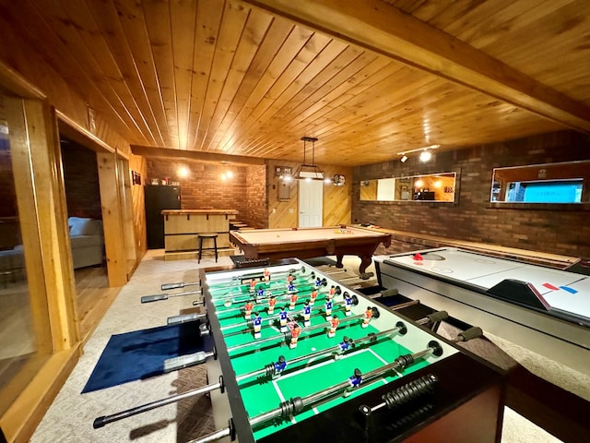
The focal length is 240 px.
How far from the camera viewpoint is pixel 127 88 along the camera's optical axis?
2250 mm

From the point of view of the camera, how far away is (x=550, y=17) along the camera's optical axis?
1.32 metres

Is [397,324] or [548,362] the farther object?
[548,362]

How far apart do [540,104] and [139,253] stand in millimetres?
6218

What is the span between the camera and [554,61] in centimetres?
173

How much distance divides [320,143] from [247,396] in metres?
4.12

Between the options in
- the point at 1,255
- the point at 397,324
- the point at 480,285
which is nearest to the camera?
the point at 397,324

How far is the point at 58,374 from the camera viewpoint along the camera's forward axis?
1714mm

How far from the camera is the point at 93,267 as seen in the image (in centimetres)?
462

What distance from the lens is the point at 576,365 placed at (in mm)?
1197

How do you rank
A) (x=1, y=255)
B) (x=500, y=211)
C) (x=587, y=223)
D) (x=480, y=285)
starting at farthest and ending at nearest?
(x=500, y=211) > (x=587, y=223) > (x=1, y=255) > (x=480, y=285)

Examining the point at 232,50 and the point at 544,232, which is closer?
the point at 232,50

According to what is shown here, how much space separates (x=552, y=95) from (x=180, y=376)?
402 cm

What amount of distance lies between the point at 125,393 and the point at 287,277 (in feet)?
4.58

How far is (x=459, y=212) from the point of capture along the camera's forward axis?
4660 millimetres

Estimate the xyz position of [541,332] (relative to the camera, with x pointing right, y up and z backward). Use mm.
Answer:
(1353, -610, -1310)

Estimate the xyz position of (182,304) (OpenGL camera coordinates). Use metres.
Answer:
(-1.41, -1.04, -3.01)

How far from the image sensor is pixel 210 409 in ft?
5.18

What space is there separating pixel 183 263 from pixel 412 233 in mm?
5033

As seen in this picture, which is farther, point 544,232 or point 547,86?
point 544,232

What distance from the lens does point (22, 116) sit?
1.70m

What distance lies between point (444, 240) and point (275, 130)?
3.84m

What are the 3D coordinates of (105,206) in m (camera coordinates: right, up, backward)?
(-2.68, 0.22, -3.38)
